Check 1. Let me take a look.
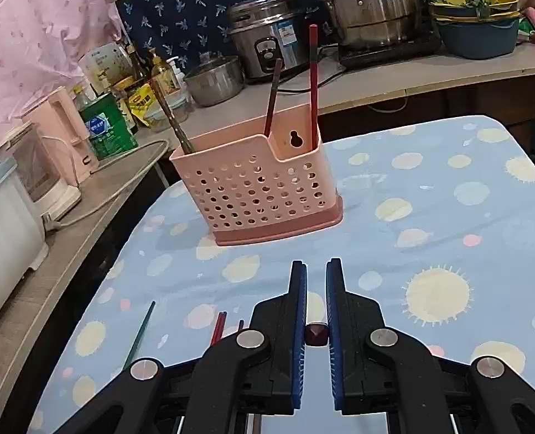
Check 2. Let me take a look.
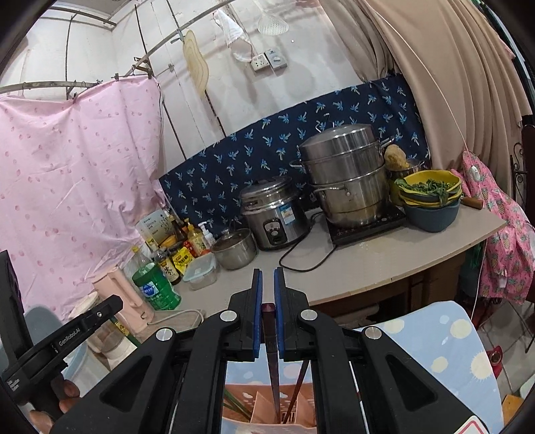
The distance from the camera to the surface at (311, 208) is 106.4cm.
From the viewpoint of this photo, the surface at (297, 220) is 80.2cm away.
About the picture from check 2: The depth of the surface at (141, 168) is 91.1cm.
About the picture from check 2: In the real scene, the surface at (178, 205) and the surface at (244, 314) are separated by 119.1cm, point to point.
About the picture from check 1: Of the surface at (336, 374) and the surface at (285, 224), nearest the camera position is the surface at (336, 374).
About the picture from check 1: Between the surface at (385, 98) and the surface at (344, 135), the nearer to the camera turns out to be the surface at (385, 98).
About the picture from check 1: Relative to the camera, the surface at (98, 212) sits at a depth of 60.1cm.
